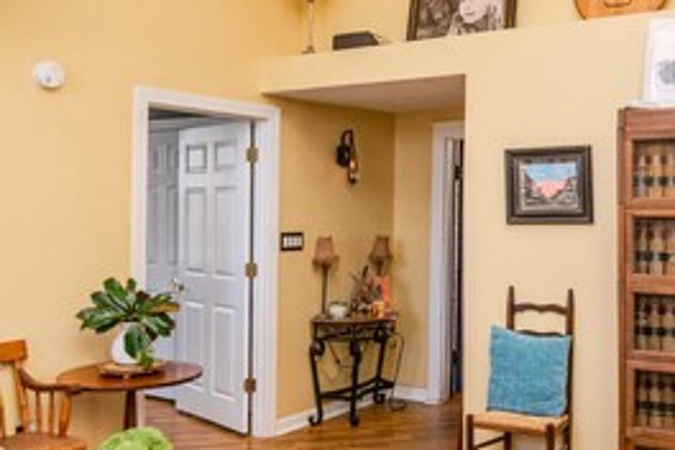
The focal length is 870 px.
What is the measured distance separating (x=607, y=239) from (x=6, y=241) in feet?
9.40

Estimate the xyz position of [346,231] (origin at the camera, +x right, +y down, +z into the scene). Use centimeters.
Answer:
(8, 3, 627)

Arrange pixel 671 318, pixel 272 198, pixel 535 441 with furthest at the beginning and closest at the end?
pixel 272 198 → pixel 535 441 → pixel 671 318

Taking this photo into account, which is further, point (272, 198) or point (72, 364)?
point (272, 198)

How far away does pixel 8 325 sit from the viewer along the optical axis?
4.34 m

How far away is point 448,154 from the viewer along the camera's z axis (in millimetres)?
6411

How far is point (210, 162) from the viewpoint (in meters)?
6.04

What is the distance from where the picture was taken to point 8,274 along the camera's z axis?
4328 millimetres

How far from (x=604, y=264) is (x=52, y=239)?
2720mm

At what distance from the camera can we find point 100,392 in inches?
178

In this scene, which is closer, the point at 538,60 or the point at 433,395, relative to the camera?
the point at 538,60

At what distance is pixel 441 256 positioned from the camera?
6.49 m

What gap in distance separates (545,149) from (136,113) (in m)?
2.21

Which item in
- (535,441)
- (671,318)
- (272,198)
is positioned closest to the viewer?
(671,318)

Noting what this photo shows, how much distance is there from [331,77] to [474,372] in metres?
1.94

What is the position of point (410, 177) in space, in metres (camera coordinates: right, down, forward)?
(0.57, -0.37, 6.63)

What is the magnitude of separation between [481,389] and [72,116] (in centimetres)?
253

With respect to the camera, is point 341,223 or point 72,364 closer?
point 72,364

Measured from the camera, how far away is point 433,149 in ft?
21.1

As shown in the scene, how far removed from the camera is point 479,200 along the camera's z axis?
15.2 feet

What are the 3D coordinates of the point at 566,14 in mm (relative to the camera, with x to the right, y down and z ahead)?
(1352, -1243, 4903)

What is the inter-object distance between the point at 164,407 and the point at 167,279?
0.90 metres

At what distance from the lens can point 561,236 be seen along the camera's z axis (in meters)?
4.34
